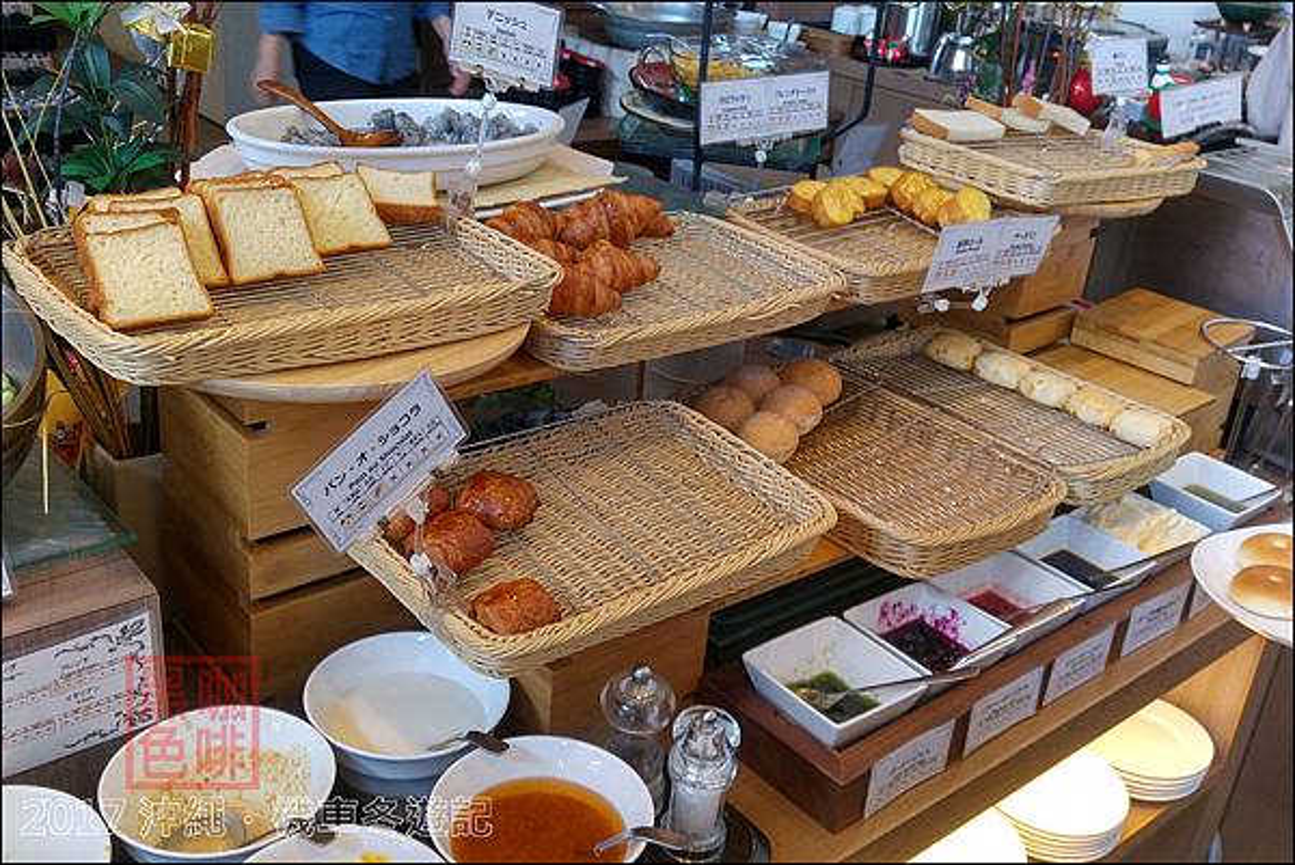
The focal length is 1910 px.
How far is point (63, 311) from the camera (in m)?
1.560
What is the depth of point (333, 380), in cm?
159.2
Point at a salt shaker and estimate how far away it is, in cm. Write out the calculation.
Position in the image: (702, 775)
Edges: (696, 857), (706, 706)
Size in the image = sqrt((706 - 696)**2 + (857 - 706)**2) = 151 px
Actual size ~ 13.1 cm
Depth = focal length * actual size / size in the image = 1910 * 13.1 / 151 = 165.7 cm
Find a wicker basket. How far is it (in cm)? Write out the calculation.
Position in the image: (622, 529)
Edges: (393, 594), (812, 490)
Size in the image = sqrt((812 - 393)**2 + (594 - 490)**2) = 432 px
Actual size ~ 39.7 cm
Depth = focal length * actual size / size in the image = 1910 * 39.7 / 432 = 175.5 cm
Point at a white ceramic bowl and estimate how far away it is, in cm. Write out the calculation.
Position in the image: (359, 113)
Edges: (225, 130), (553, 143)
Size in the image = sqrt((553 - 225)**2 + (143 - 130)**2) = 328 px
Actual size ~ 34.8 cm
Depth = focal length * actual size / size in the image = 1910 * 34.8 / 328 = 202.6 cm
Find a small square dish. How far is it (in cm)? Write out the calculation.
Position in the image: (840, 665)
Edges: (743, 661), (922, 693)
Size in the image = sqrt((922 - 743)**2 + (693 - 661)**2) = 182 px
Actual size ~ 18.1 cm
Depth = focal length * actual size / size in the image = 1910 * 18.1 / 182 = 190.0 cm
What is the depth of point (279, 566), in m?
1.714
